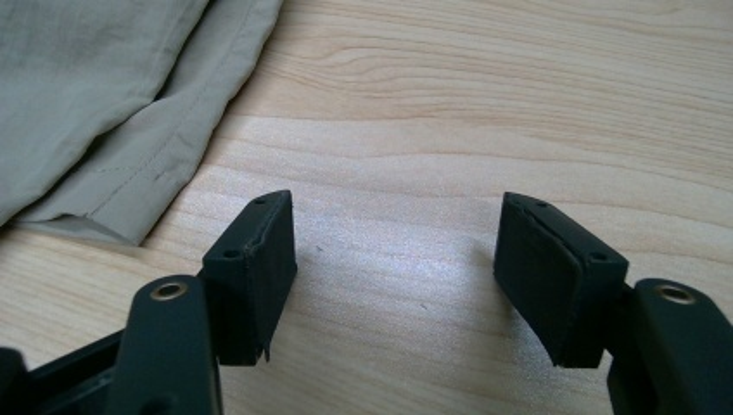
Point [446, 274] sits 0.107 metres from the camera.
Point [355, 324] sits 0.100 metres from the camera.
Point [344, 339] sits 0.098 metres from the camera.
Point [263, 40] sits 0.147 metres from the camera.
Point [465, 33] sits 0.158 metres from the camera.
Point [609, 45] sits 0.155 metres from the camera.
